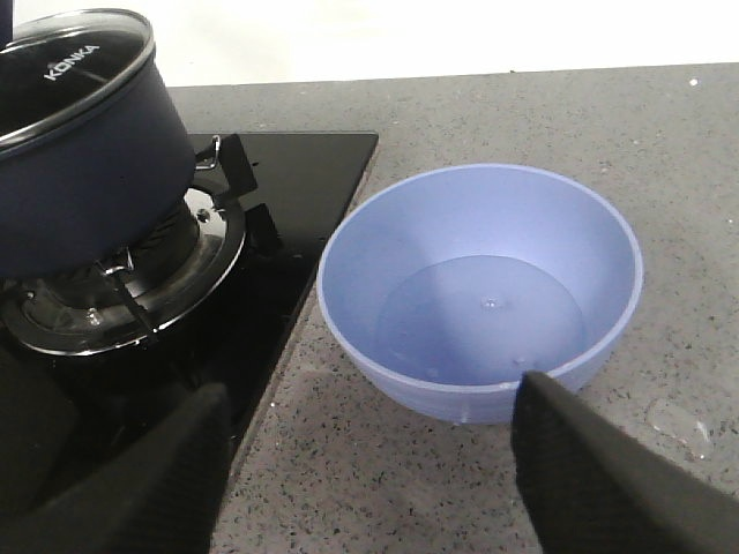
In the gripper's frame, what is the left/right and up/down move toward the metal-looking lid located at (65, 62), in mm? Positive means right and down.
(-160, -65)
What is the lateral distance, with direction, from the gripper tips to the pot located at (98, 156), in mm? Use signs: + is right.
-139
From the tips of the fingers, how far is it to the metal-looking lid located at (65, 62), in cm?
28.2
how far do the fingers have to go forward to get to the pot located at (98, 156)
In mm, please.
196
